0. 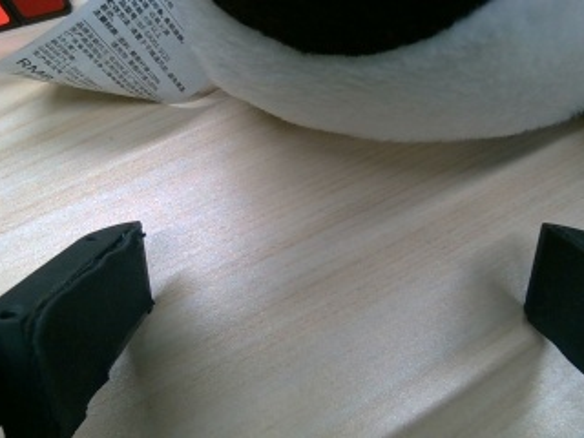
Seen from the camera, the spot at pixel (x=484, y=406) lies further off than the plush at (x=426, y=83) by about 30 millimeters.
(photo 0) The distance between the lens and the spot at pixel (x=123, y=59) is 110 millimeters.
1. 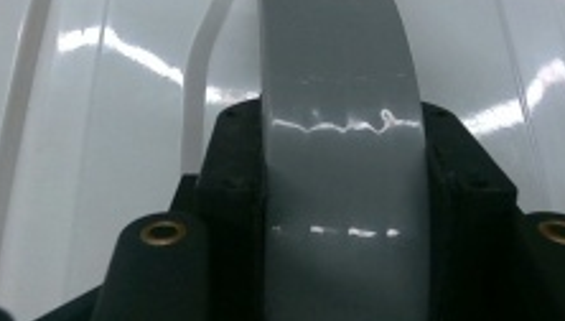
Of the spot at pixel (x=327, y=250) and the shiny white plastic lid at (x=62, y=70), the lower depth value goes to the spot at pixel (x=327, y=250).
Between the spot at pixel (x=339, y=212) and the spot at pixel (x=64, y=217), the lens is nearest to the spot at pixel (x=339, y=212).
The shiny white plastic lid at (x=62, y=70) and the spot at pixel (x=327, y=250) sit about 111 millimeters from each other.
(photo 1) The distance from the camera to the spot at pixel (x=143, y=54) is 154 millimeters.
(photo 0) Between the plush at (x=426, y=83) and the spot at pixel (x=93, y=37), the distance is 87 millimeters.
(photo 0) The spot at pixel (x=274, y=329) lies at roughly 102 millimeters from the camera.
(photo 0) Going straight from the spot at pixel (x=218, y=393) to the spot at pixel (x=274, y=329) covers 20 millimeters.
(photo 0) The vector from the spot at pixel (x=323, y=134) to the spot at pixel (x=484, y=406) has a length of 87 millimeters.
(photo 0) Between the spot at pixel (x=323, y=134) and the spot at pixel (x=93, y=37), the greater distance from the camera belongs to the spot at pixel (x=323, y=134).
